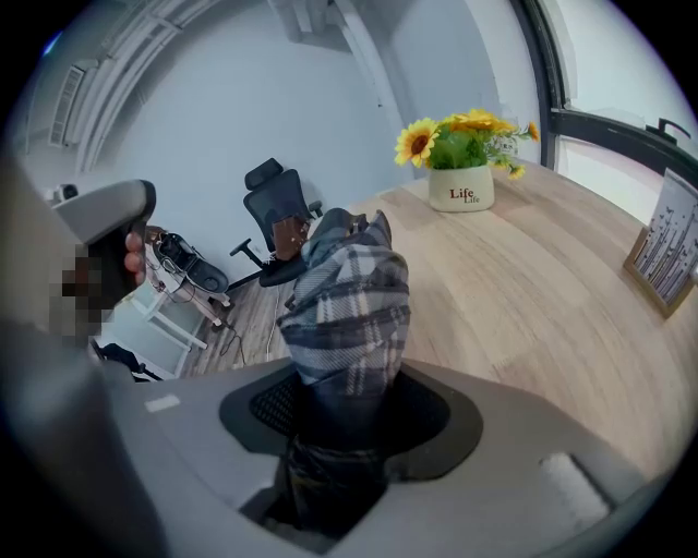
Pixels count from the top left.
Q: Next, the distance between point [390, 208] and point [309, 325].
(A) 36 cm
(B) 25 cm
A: A
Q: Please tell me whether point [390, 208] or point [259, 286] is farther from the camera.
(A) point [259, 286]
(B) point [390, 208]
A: A
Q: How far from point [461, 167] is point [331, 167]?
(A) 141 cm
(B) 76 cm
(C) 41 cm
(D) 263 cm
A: A
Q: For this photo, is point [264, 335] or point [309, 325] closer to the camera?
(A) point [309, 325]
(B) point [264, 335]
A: A
